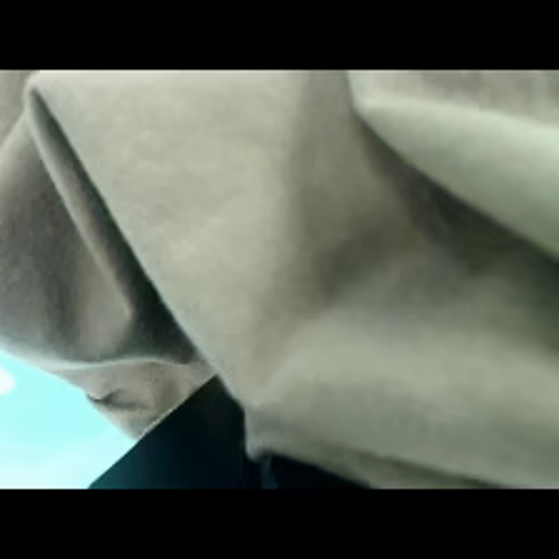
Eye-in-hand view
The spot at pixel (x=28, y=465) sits 20.4 cm from the camera.
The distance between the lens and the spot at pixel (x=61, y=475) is 21.1 cm.
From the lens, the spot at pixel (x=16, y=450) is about 19.9 cm away.
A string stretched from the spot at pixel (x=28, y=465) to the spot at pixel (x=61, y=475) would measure 1.3 cm.
